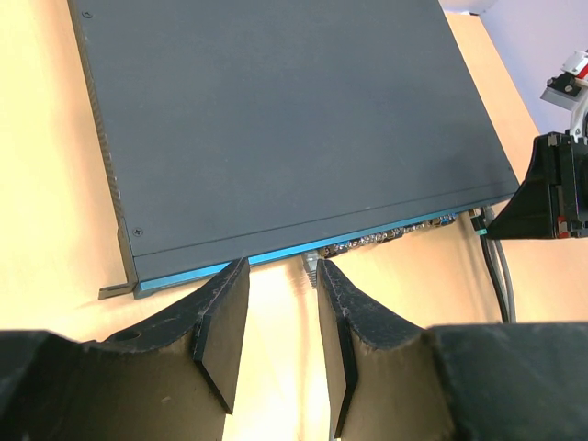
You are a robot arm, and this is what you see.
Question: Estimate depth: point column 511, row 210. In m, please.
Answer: 0.372 m

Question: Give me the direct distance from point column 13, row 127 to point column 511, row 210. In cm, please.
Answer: 43.9 cm

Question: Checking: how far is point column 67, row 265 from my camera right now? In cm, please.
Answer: 23.1 cm

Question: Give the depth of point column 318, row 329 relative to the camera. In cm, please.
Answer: 30.1 cm

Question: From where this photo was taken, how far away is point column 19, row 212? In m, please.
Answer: 0.227 m

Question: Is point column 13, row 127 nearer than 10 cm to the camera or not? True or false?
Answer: false

